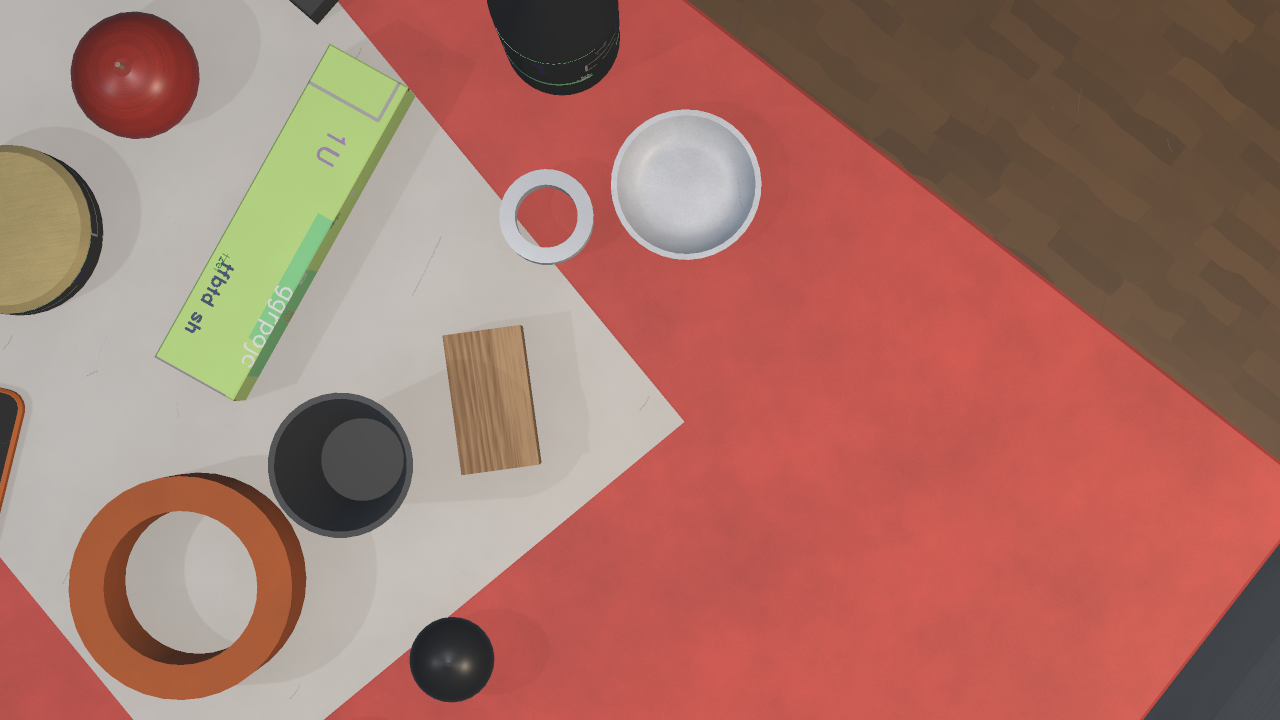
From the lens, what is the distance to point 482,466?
115.1 cm

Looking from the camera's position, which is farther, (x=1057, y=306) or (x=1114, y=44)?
(x=1114, y=44)

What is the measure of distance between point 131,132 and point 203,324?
0.335 feet

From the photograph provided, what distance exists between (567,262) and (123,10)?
26.4 cm

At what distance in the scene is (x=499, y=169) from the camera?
3.877ft

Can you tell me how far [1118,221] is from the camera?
1.978 metres

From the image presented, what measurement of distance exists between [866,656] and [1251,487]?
217 mm

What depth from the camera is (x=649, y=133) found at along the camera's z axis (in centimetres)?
117.1

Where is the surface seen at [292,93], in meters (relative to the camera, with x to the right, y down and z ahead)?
(-0.179, -0.138, 1.181)

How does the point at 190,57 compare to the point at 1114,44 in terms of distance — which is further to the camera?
the point at 1114,44

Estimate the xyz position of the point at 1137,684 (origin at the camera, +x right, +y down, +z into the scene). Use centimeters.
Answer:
(25.6, 16.7, 117.9)

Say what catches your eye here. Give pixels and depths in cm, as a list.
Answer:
- bowl (686, 184): 117.8 cm

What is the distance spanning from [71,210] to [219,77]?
104mm

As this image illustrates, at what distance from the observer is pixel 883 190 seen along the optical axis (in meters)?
1.182

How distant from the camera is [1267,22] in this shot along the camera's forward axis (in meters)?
1.980

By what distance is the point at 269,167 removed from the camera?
1.142 meters

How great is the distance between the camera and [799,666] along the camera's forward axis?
1.179 m
